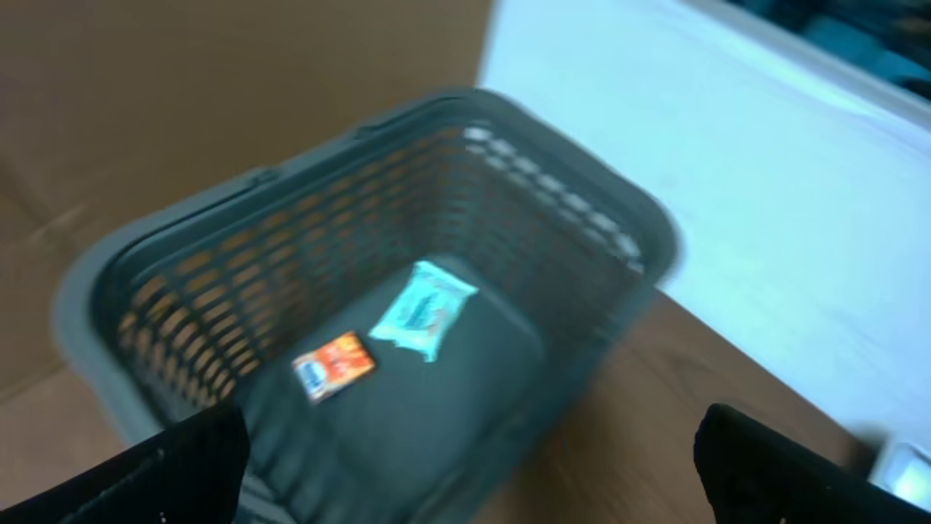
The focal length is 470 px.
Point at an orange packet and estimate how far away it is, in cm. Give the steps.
Pixel: (335, 364)
Endpoints: (303, 382), (362, 349)
Apparent size = √((362 − 303)² + (382 − 349)²) = 68 px
True size ≈ 7.3 cm
Depth = focal length × true size ÷ apparent size = 470 × 7.3 ÷ 68 = 50.5 cm
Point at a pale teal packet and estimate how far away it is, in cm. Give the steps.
Pixel: (415, 322)
Endpoints: (398, 297), (448, 326)
Apparent size = √((448 − 398)² + (326 − 297)²) = 58 px
True size ≈ 7.6 cm
Depth = focal length × true size ÷ apparent size = 470 × 7.6 ÷ 58 = 61.6 cm
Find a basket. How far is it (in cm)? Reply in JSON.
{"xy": [264, 268], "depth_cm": 43.7}
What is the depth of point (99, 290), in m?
0.315
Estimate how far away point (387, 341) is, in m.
0.586
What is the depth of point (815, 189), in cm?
53.5
